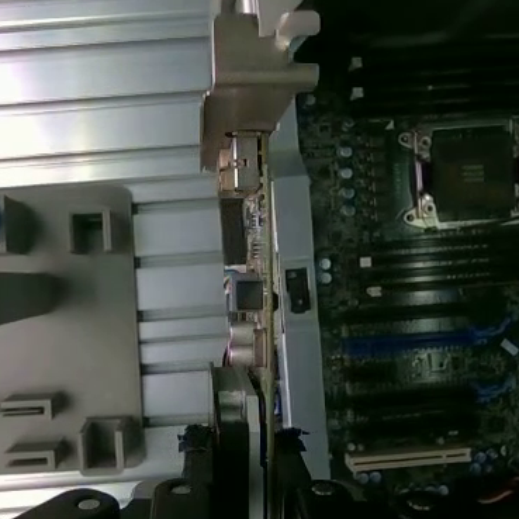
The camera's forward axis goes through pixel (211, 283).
Identify the square processor socket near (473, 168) and give its position relative to the camera as x, y, z in inches, using the axes x right, y down, z forward.
=> [7.3, -3.2, 15.4]
